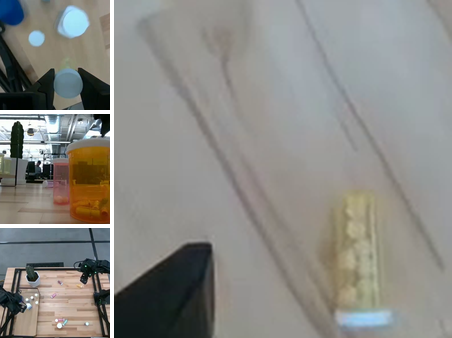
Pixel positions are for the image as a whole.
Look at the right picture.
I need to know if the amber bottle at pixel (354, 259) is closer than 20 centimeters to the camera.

no

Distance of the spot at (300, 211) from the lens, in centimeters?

The camera is 37.0 centimeters from the spot at (300, 211).

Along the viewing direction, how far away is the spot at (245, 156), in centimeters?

Around 37.0 centimeters.

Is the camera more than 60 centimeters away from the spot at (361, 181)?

no

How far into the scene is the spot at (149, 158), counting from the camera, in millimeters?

It's 368 millimeters away.

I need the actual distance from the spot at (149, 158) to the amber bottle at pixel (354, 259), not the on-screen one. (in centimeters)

About 11.3 centimeters, straight-line.

